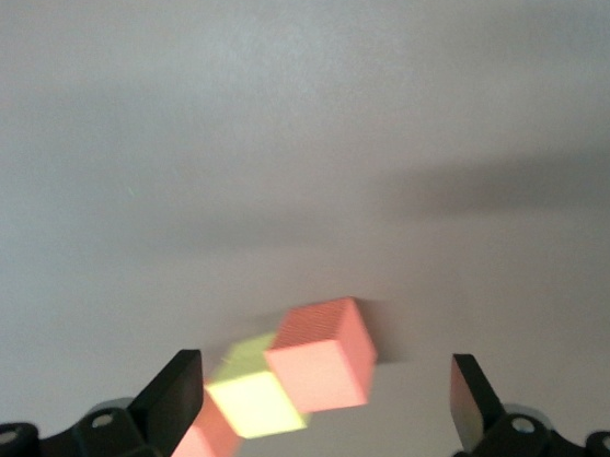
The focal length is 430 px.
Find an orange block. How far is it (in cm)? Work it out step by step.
Location: (322, 355)
Edge pixels: (310, 306), (332, 408)
Size in pixels = √((332 − 310)² + (408 − 306)²) = 104 px
Physical size ≈ 8.2 cm
Distance = focal length × physical size ÷ size in pixels = 430 × 8.2 ÷ 104 = 33.9 cm
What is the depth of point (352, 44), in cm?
28.3
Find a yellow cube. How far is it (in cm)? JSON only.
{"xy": [244, 388], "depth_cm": 33.7}
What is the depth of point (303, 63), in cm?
29.3
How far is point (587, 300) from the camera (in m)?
0.321
